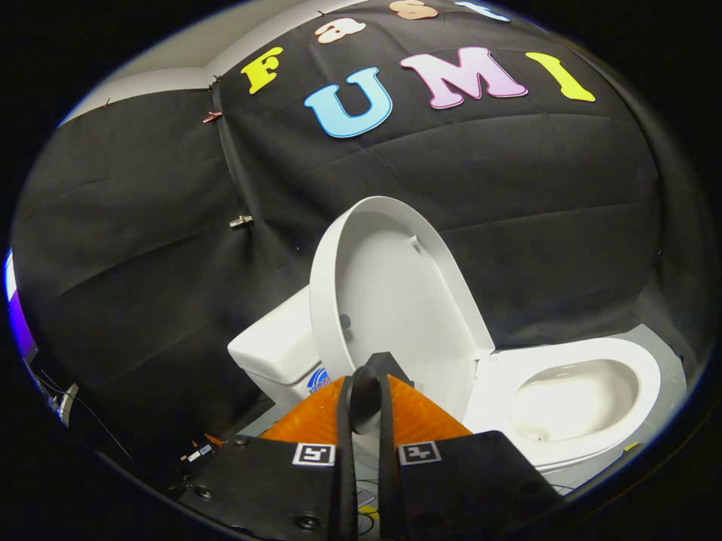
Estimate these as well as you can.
Query: Give me the range from the camera to the surface at <486, 240>.
Result: Around 71.8 centimeters
Query: For this image, determine the depth of the surface at <220, 254>.
Result: Around 100.7 centimeters
Query: Distance from camera: which is greater, the surface at <520, 190> or the surface at <343, 177>?
Result: The surface at <343, 177>
Query: How far away from the viewer does the surface at <262, 159> sit?
Result: Around 94.2 centimeters
Query: Estimate how far from the lens the surface at <188, 411> is.
Result: Around 75.7 centimeters
Query: Along the viewing direction, how far away is the surface at <286, 233>?
Result: Around 106.4 centimeters
